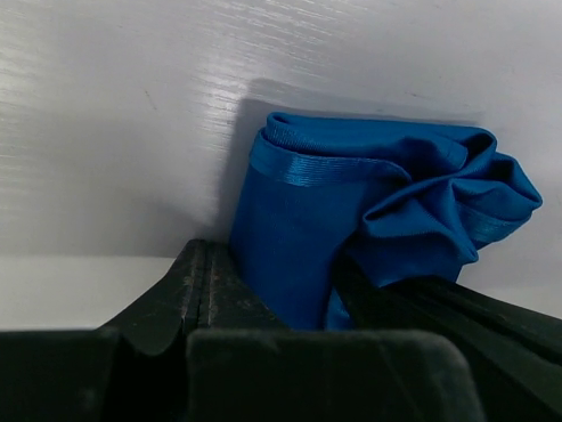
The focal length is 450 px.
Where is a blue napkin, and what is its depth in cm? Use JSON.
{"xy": [410, 195], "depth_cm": 13.1}
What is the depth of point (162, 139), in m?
0.125
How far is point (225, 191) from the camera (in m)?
0.139
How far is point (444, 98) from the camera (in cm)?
13.5
